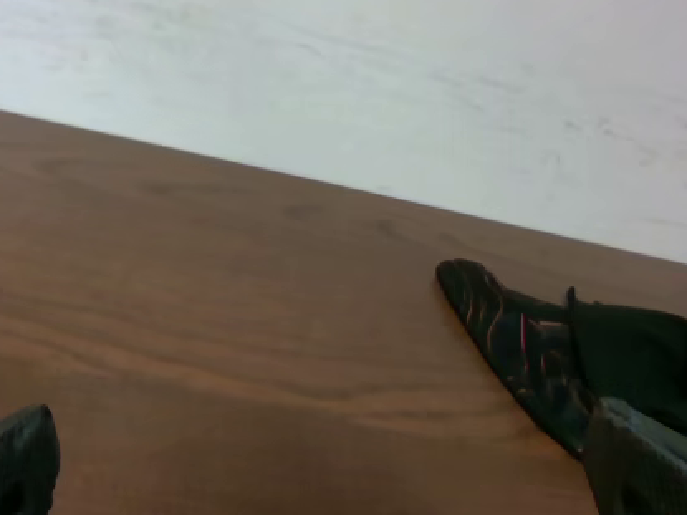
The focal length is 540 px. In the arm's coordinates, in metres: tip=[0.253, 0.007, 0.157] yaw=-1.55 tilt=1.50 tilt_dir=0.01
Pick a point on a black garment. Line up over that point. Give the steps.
Black garment: at (679, 368)
Where the gripper would land: below the image
Offset right in the image ~ 0.304 m
Offset up in the image ~ 0.244 m
Image right, in the arm's axes = (cos(yaw), sin(yaw)) = (cos(-1.55), sin(-1.55)) = (0.021, -1.000)
Image up, in the arm's axes = (-sin(yaw), cos(yaw)) = (1.000, 0.021)
Move = offset right * image right + offset up * image up = 0.304 * (0.021, -1.000) + 0.244 * (1.000, 0.021) = (0.250, -0.299) m
Target = tip + move = (0.253, 0.007) + (0.250, -0.299) = (0.503, -0.292) m
Length of the move = sqrt(0.250**2 + (-0.299)**2) = 0.390 m
Lined up before the move (within 0.02 m)? 0.390 >= 0.02, so no
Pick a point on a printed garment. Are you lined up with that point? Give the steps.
Printed garment: at (518, 345)
Where the gripper would land: below the image
Offset right in the image ~ 0.184 m
Offset up in the image ~ 0.256 m
Image right, in the arm's axes = (cos(yaw), sin(yaw)) = (cos(-1.55), sin(-1.55)) = (0.021, -1.000)
Image up, in the arm's axes = (-sin(yaw), cos(yaw)) = (1.000, 0.021)
Move = offset right * image right + offset up * image up = 0.184 * (0.021, -1.000) + 0.256 * (1.000, 0.021) = (0.260, -0.179) m
Target = tip + move = (0.253, 0.007) + (0.260, -0.179) = (0.513, -0.172) m
Length of the move = sqrt(0.260**2 + (-0.179)**2) = 0.316 m
Lined up (within 0.02 m)? 0.316 >= 0.02, so no
